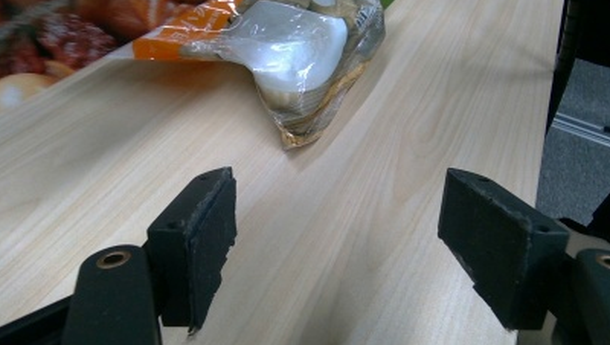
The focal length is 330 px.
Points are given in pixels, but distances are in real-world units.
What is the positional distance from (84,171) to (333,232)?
5.69 inches

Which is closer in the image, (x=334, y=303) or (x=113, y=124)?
(x=334, y=303)

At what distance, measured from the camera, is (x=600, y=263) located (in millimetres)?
63

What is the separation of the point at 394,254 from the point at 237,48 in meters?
0.149

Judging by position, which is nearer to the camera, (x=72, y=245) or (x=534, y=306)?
(x=534, y=306)

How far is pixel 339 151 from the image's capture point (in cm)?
20.4

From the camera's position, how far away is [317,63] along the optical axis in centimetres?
20.5

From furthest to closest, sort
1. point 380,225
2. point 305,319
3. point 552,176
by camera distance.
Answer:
point 552,176
point 380,225
point 305,319

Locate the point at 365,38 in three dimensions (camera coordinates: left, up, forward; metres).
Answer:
(-0.043, 0.094, 0.232)

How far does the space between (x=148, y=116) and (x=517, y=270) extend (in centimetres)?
21.5

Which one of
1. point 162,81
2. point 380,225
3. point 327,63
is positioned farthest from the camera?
point 162,81

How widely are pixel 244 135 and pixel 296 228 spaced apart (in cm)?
7.3

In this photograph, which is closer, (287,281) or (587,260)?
(587,260)

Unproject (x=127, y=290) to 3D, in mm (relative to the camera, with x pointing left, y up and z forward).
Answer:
(31, -21, 58)

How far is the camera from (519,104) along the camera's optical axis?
0.237 metres

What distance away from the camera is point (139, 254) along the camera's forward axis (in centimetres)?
6.8

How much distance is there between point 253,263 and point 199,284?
88 millimetres

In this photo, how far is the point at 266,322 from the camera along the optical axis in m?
0.144

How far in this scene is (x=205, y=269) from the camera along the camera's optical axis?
3.04 inches

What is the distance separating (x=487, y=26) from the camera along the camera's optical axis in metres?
0.301

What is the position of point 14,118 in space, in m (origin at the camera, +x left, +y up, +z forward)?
(0.185, 0.034, 0.212)

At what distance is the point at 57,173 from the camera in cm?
18.7

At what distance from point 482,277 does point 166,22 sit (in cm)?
23.1
